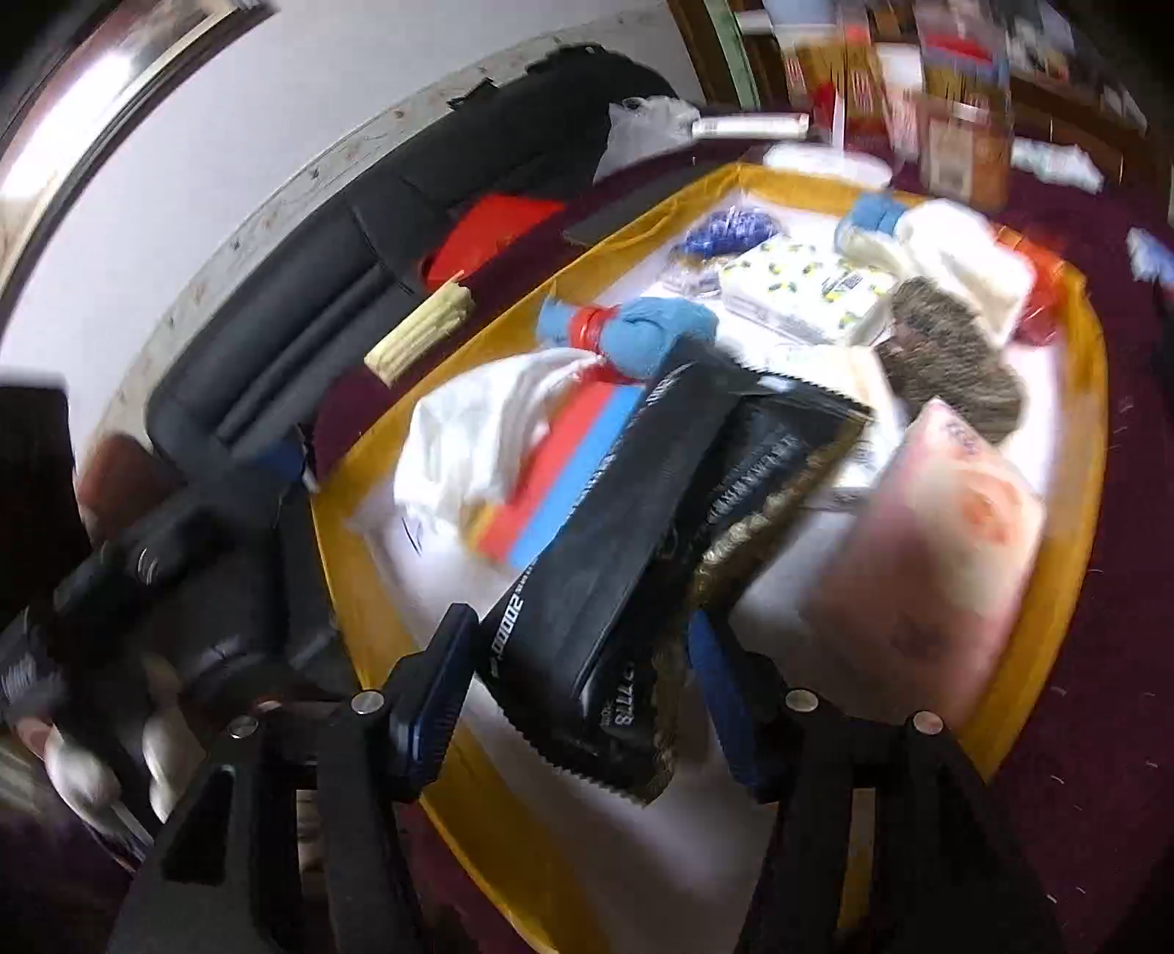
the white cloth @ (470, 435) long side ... 7.8 cm
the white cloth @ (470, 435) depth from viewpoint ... 15.6 cm
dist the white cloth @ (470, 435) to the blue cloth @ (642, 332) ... 7.4 cm
